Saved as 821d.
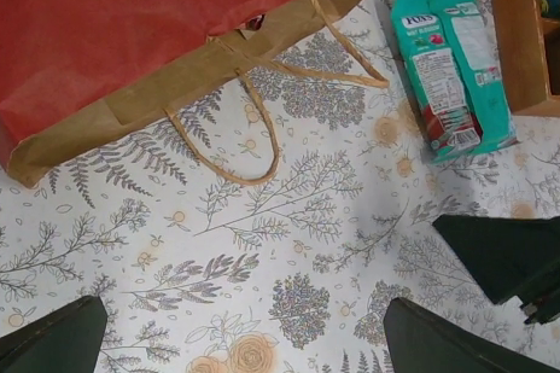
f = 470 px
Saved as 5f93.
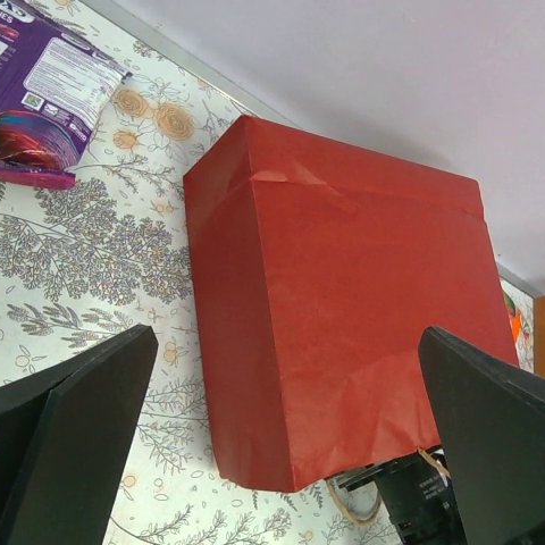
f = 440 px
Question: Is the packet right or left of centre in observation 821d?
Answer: right

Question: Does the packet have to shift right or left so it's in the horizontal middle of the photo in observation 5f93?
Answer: right

